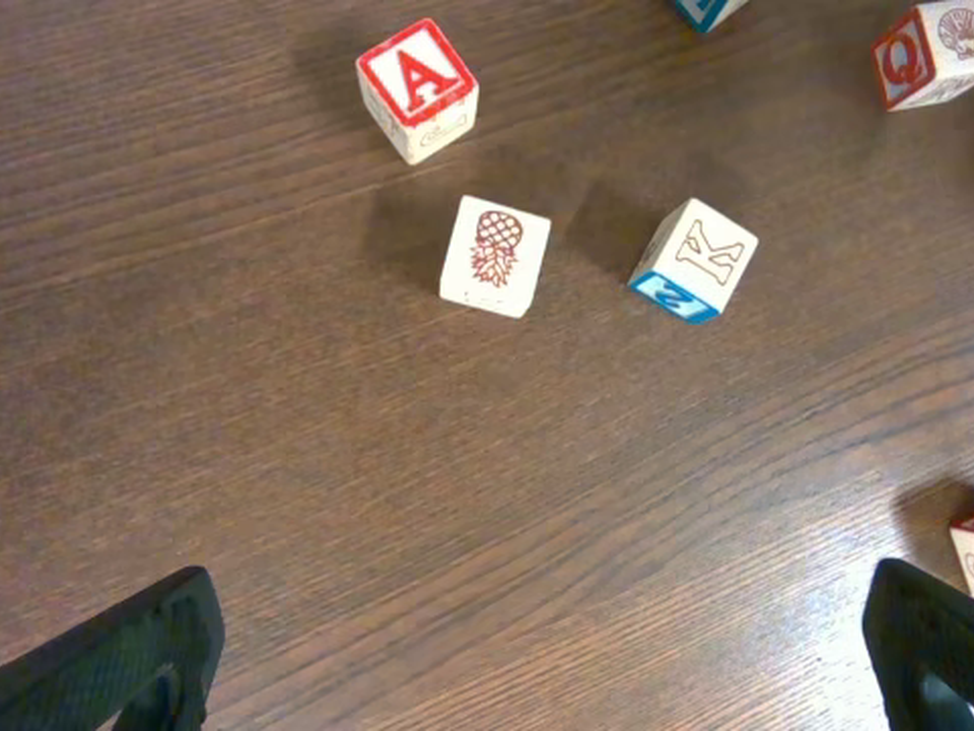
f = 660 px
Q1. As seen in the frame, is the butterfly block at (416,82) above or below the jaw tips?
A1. Above.

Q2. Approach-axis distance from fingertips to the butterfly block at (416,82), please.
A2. 167 mm.

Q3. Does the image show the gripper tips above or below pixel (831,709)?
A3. Above.

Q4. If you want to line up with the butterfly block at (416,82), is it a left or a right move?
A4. Left.

